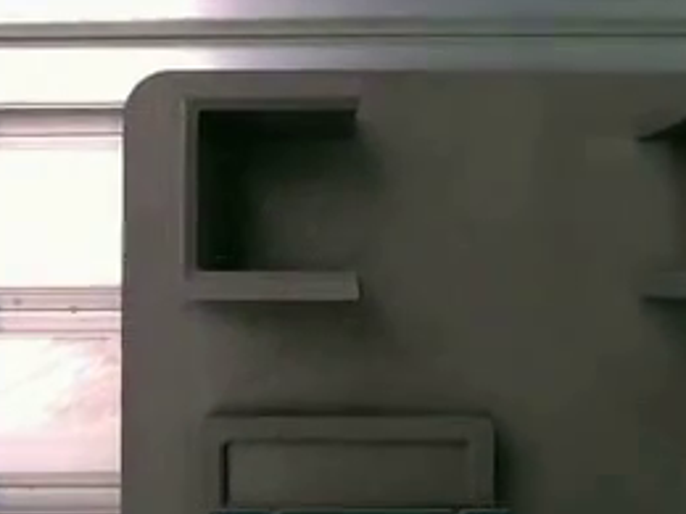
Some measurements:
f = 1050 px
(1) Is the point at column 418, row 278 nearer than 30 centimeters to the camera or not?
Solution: yes
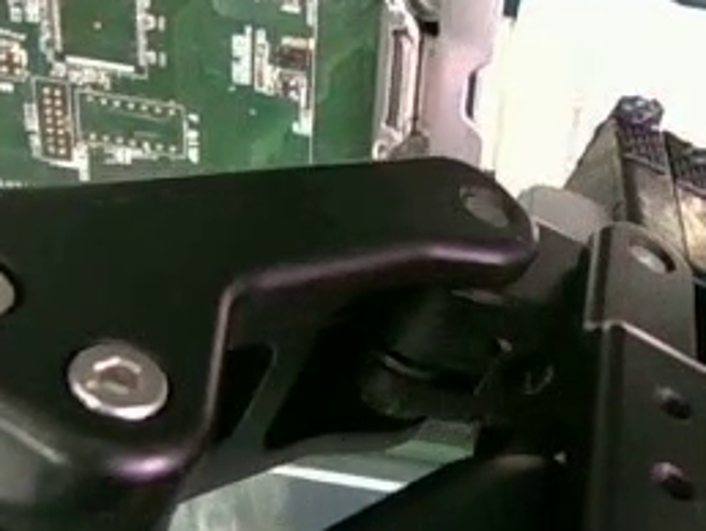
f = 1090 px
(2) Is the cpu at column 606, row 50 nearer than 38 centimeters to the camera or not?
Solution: yes
